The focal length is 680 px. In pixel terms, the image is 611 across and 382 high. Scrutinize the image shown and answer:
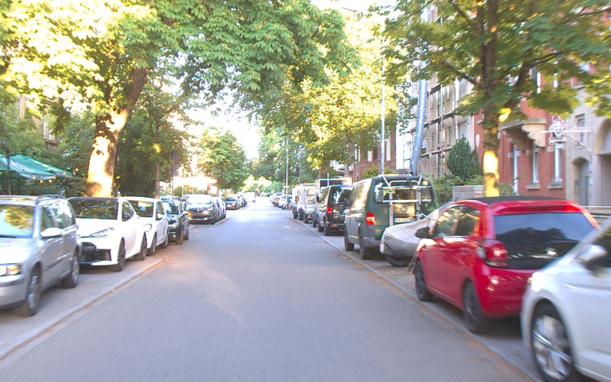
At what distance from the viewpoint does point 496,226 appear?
24.5ft

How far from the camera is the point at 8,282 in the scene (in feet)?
25.1

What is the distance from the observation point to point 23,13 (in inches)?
558

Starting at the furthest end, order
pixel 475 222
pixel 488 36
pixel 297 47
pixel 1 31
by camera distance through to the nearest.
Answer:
pixel 297 47 → pixel 1 31 → pixel 488 36 → pixel 475 222

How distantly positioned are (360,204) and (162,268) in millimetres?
5520

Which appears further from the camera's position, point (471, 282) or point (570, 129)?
point (570, 129)

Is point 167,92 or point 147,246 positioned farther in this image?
point 167,92

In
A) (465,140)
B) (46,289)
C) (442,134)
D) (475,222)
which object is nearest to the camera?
(475,222)

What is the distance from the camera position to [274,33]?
1791 centimetres

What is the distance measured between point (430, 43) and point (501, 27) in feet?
8.35

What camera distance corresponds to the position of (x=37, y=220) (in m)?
9.22

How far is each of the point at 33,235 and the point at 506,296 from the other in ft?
19.4

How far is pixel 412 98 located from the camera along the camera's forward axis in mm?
45464

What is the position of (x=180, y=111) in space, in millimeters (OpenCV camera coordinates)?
(-6277, -3795, 33891)

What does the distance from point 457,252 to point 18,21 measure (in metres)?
10.7

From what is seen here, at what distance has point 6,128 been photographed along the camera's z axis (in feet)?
113

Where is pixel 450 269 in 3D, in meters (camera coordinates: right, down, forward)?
(1.80, 0.93, 8.49)

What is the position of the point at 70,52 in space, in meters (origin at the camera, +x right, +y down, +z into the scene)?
(-5.27, -2.97, 15.03)

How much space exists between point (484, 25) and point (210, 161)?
6598cm

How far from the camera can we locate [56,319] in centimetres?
821

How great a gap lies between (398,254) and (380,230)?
1462 mm

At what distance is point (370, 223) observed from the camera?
16237mm

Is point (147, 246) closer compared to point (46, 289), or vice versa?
point (46, 289)
